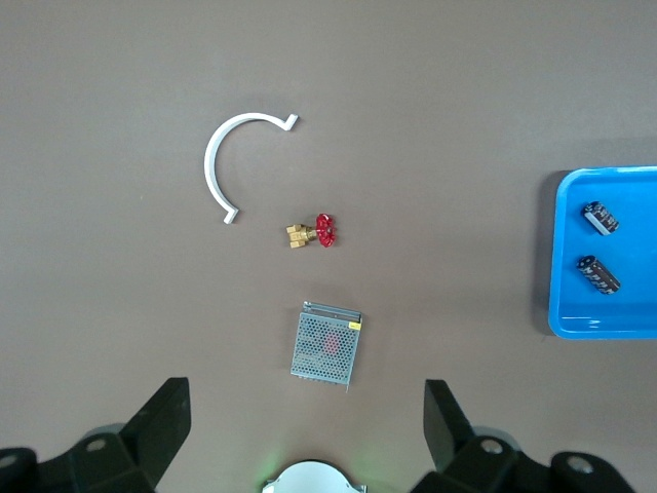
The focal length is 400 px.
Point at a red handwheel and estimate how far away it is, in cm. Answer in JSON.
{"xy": [324, 228], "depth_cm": 60.0}
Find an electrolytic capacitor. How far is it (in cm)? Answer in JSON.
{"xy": [589, 266], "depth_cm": 60.0}
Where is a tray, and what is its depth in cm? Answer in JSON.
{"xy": [582, 313], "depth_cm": 64.2}
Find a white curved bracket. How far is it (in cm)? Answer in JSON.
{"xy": [213, 146], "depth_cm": 61.4}
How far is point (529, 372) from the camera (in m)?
0.666
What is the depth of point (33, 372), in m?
0.730
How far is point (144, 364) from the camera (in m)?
0.713
